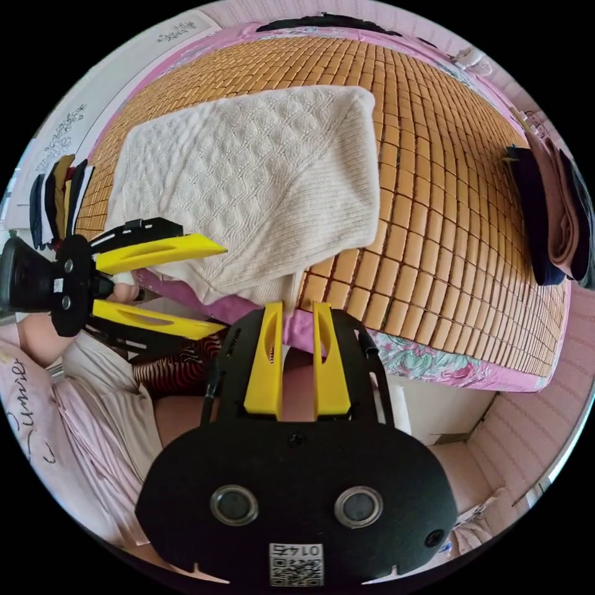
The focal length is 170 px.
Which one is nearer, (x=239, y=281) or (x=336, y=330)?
(x=336, y=330)

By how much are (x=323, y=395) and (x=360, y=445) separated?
24mm

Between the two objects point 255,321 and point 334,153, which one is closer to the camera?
point 255,321

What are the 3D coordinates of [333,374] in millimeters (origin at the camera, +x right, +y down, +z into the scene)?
(15, 30, 70)

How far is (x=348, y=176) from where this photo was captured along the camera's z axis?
0.154 metres

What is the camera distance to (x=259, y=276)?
181mm

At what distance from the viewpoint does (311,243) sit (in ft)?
0.555

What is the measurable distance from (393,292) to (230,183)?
226 millimetres

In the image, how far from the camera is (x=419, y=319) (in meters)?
0.172

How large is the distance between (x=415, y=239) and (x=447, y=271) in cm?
5.8

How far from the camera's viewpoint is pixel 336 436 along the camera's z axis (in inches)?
1.74

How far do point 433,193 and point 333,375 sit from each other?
0.239 metres

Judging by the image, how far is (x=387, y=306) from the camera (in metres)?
0.176

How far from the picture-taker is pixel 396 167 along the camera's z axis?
0.502ft

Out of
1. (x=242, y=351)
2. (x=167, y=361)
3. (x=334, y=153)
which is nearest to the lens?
(x=242, y=351)

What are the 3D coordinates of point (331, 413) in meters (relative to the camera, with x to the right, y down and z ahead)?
(0.012, 0.041, 0.056)

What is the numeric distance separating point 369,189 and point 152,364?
0.432 metres

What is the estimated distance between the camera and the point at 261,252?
177 millimetres

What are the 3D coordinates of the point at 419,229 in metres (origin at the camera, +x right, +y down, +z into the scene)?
(0.139, -0.084, 0.159)

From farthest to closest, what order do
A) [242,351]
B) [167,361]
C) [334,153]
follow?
1. [167,361]
2. [334,153]
3. [242,351]

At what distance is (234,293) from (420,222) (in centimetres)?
23.1

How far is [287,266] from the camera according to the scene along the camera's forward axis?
0.574 ft

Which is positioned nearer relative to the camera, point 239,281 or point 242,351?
point 242,351
